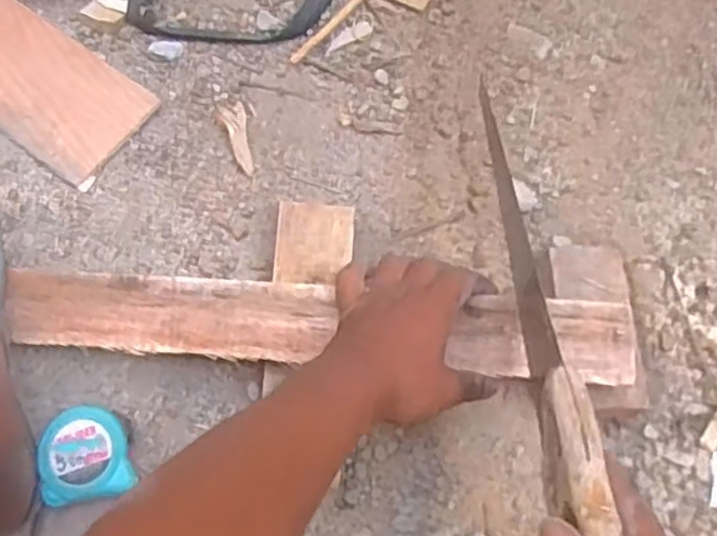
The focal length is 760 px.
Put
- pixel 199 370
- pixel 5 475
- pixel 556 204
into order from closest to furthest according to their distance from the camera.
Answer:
pixel 5 475 → pixel 199 370 → pixel 556 204

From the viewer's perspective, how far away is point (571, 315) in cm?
56.7

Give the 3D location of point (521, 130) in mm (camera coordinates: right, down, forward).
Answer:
(143, -125, 702)

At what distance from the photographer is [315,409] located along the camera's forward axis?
15.22 inches

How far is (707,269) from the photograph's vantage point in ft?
2.19

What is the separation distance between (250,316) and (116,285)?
0.10 metres

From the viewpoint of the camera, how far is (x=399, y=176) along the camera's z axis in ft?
2.22

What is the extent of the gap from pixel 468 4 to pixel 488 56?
65mm

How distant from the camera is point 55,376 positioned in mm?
586

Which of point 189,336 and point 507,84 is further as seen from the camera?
point 507,84

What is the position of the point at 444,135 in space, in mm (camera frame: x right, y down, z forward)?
(76, -121, 699)

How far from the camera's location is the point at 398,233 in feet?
2.15

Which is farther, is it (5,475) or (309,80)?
(309,80)

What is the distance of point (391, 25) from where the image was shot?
72.9 centimetres

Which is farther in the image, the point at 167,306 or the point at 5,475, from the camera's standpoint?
the point at 167,306

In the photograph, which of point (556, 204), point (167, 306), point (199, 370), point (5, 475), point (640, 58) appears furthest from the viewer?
point (640, 58)

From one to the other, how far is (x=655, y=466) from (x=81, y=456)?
40.9cm

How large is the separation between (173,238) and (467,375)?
10.48 inches

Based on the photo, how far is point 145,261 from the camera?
626 mm

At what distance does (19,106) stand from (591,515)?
1.794 ft

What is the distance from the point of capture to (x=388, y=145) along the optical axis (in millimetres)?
687

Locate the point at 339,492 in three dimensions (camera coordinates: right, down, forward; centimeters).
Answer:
(-1.7, 16.1, 58.2)

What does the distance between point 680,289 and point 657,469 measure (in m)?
0.14
